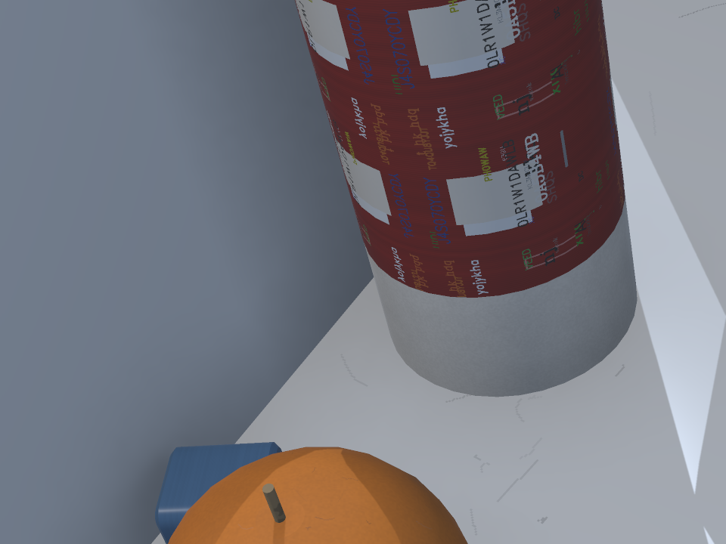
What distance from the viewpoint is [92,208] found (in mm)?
354

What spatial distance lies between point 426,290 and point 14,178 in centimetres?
12.0

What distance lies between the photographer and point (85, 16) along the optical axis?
1.105 feet

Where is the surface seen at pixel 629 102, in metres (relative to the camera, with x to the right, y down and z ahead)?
(0.092, -0.059, 0.507)

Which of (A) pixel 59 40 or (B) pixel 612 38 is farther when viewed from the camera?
(B) pixel 612 38

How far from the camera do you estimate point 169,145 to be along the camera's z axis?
1.219 feet

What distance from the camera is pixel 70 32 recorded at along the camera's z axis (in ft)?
1.097

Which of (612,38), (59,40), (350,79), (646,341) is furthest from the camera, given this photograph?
(612,38)

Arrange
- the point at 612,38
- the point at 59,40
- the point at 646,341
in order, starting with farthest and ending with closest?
the point at 612,38
the point at 646,341
the point at 59,40

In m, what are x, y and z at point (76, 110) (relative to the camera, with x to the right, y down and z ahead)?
(-0.067, -0.038, 0.342)

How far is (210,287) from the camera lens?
15.75 inches

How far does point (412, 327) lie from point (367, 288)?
0.171ft

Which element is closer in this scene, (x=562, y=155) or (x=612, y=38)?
(x=562, y=155)

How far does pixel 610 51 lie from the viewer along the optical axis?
1.742ft

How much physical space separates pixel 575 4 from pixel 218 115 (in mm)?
98

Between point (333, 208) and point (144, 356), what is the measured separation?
84 mm

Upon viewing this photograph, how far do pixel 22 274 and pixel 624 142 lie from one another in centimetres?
22.9

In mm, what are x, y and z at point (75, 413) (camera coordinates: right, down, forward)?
(-72, 36, 367)

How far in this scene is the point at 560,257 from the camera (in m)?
0.388

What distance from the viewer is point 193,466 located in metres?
0.389

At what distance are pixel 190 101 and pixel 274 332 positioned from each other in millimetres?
85

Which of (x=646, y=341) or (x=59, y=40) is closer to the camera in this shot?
(x=59, y=40)

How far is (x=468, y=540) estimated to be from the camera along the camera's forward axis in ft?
1.260
